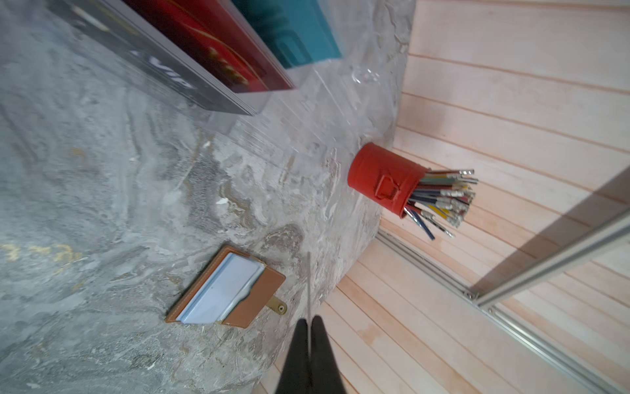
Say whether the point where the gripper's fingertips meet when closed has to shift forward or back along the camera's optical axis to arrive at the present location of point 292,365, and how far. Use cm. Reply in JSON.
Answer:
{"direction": "back", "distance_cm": 2.7}

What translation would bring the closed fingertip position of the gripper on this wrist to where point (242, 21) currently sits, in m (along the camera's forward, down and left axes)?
(0.003, -0.126, 0.028)

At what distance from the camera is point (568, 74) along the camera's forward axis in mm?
295

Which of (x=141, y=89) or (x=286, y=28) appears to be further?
(x=141, y=89)

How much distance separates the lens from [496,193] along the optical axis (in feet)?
1.553

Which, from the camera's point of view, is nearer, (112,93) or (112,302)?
(112,93)

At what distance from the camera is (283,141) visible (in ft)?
0.846

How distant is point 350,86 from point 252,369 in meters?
0.633

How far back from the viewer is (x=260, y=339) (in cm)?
50.0

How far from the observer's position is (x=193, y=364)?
1.140ft

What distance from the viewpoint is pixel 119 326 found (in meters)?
0.217

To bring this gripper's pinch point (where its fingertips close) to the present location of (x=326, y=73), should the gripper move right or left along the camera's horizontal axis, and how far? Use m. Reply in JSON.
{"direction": "right", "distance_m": 0.022}

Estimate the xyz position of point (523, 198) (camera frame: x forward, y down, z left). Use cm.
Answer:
(44.1, -0.9, -43.0)

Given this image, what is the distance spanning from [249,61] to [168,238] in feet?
0.563

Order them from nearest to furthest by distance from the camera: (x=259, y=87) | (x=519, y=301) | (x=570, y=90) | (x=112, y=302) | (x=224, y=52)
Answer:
(x=224, y=52), (x=259, y=87), (x=112, y=302), (x=570, y=90), (x=519, y=301)

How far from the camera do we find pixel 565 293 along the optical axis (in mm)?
502

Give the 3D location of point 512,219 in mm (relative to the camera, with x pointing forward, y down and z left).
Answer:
(487, 33, -451)

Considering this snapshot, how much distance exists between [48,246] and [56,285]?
34 mm

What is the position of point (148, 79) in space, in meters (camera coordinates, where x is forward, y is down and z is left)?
(0.143, -0.075, 0.103)

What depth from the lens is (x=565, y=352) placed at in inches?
24.18

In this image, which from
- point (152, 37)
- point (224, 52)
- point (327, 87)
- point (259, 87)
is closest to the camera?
point (152, 37)

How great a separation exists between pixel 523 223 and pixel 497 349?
438 mm

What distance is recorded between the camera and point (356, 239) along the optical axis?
2.231ft

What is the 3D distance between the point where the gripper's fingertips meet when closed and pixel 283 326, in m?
0.539

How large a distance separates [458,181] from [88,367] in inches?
18.81

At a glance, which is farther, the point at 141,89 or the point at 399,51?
the point at 399,51

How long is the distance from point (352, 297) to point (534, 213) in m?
0.562
